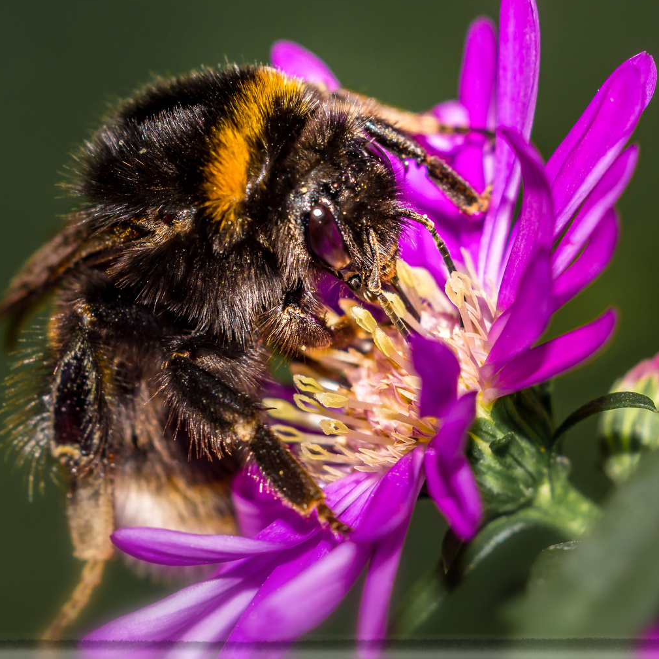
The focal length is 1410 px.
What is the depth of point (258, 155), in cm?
3.3
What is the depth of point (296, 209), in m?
0.033
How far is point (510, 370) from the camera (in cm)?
3.3
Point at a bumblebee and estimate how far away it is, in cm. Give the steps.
Location: (202, 294)
Endpoints: (49, 633), (320, 87)
Apparent span = √((320 - 49)² + (633 - 87)²) = 610 px
Actual span ≈ 1.5 cm
Depth = focal length · actual span / apparent span = 1410 · 1.5 / 610 = 3.5 cm
